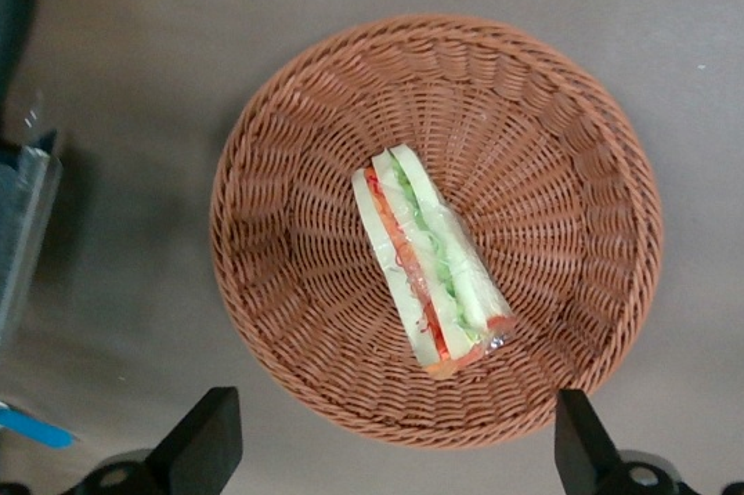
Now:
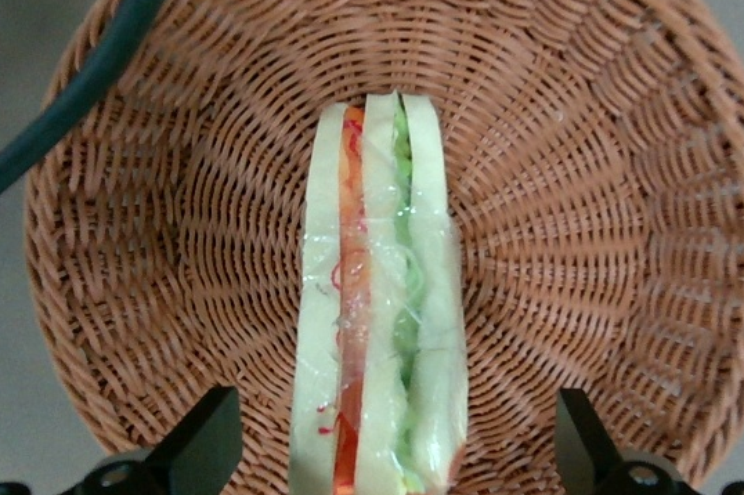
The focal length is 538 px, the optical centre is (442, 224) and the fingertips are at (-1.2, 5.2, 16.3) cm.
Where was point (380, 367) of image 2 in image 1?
[436, 291]
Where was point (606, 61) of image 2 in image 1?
[543, 107]
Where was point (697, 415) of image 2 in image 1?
[619, 310]
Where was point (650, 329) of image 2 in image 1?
[594, 265]
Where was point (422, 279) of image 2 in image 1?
[440, 243]
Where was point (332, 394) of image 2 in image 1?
[420, 313]
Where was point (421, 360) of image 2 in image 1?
[454, 280]
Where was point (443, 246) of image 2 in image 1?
[445, 221]
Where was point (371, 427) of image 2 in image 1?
[442, 319]
